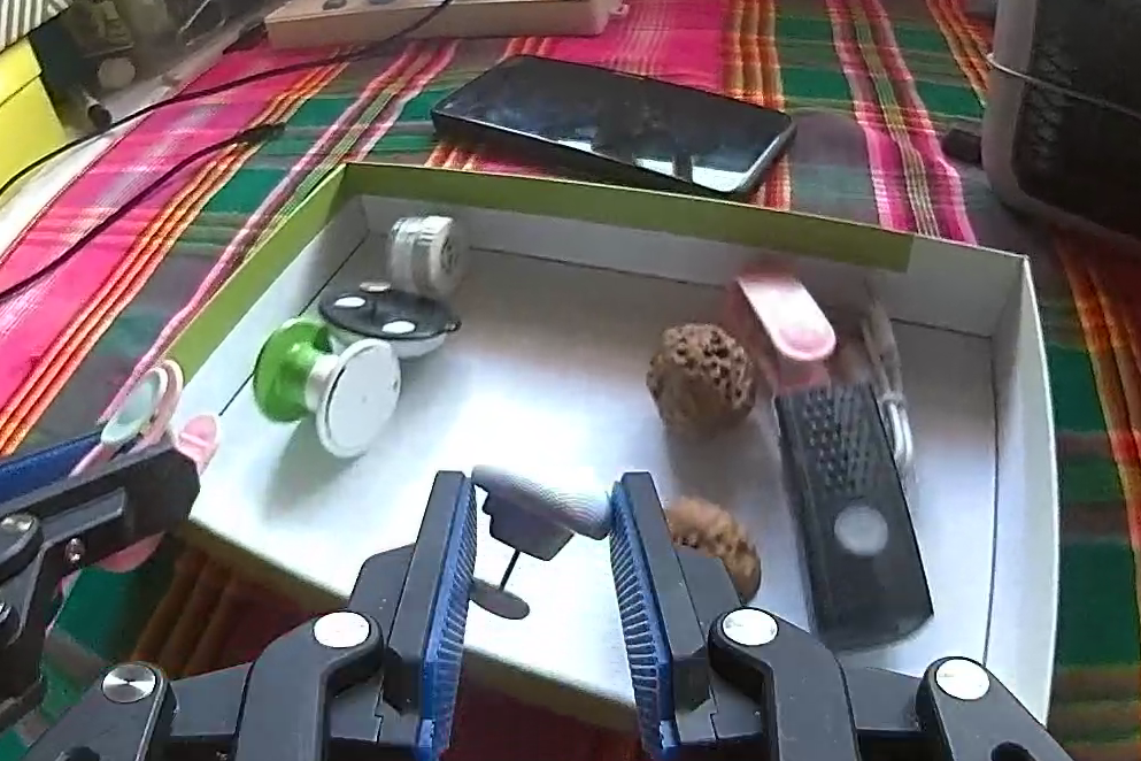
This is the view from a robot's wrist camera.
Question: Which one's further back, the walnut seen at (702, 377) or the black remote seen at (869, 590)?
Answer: walnut

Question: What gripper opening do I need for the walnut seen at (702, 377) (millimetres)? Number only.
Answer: 30

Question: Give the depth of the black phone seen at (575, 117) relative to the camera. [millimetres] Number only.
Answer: 311

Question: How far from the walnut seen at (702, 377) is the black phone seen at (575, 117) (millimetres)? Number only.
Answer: 172

